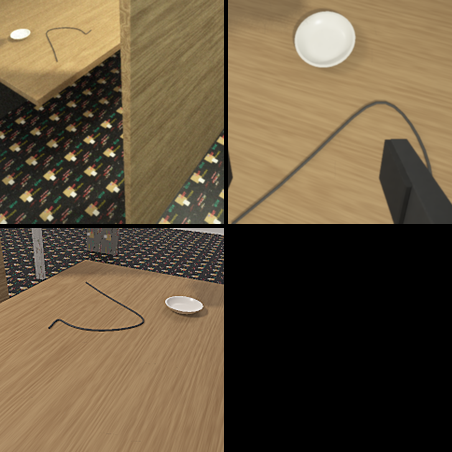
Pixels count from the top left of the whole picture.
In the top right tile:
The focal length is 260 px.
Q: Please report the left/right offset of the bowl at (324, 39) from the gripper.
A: My estimate is 1.7 cm right.
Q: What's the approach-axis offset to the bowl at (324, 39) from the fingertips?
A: I'd say 26.7 cm.
